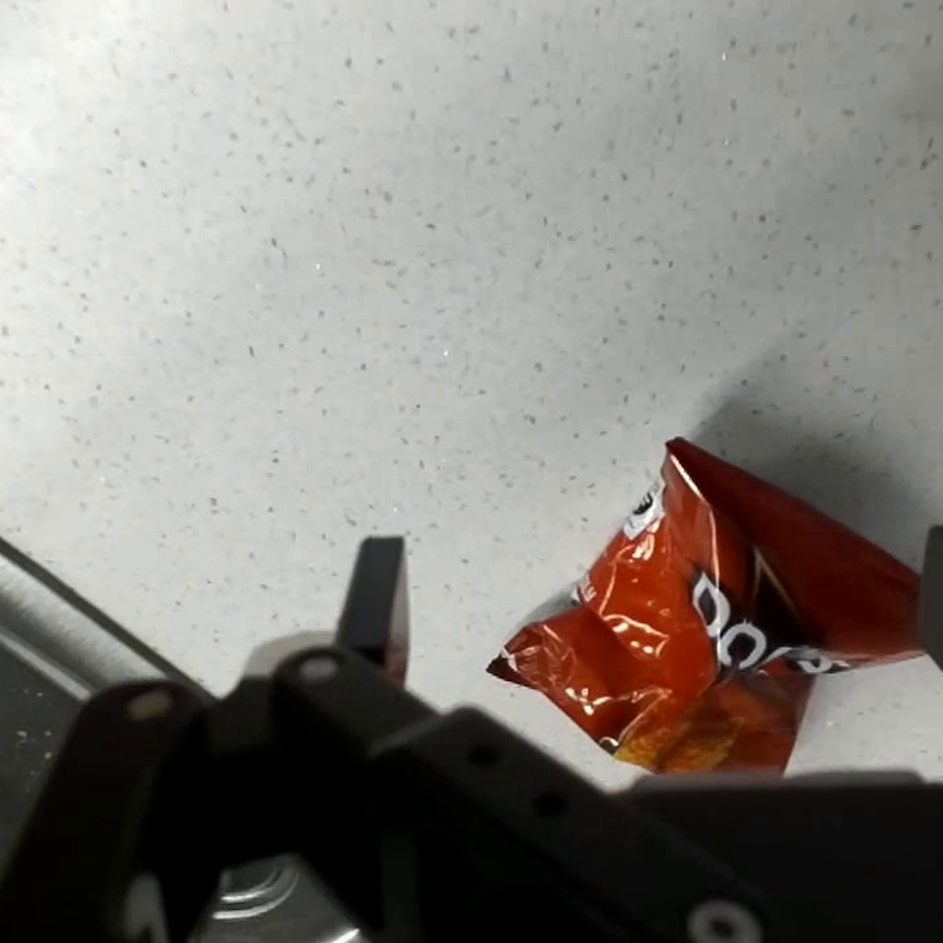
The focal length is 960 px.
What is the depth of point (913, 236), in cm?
30.5
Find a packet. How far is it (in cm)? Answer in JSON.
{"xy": [735, 600], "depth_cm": 29.6}
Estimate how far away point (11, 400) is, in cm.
33.5
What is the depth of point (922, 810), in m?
0.093
